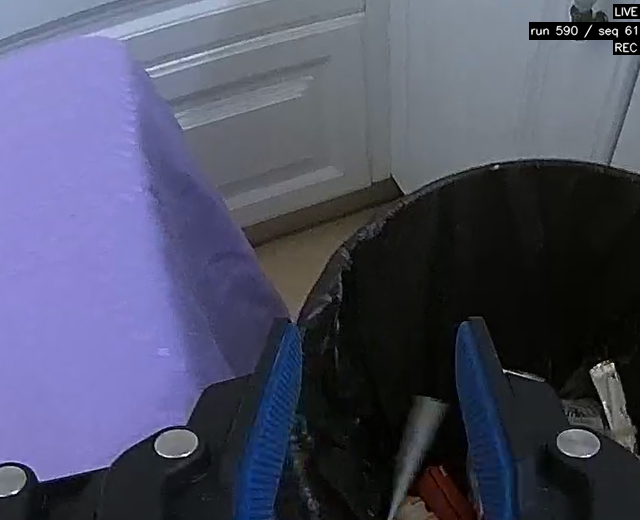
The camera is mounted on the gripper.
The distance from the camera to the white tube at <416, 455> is 0.339 meters.
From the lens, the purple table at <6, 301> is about 0.180 meters away.
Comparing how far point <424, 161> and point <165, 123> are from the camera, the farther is point <424, 161>.
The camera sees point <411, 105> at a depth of 0.729 meters.
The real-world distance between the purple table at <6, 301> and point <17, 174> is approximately 0.069 meters.
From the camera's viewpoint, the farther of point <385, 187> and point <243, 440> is point <385, 187>.
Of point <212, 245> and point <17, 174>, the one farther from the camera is point <212, 245>.
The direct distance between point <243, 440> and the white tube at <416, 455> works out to 0.279 meters.
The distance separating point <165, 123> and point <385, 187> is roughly 0.676 meters.
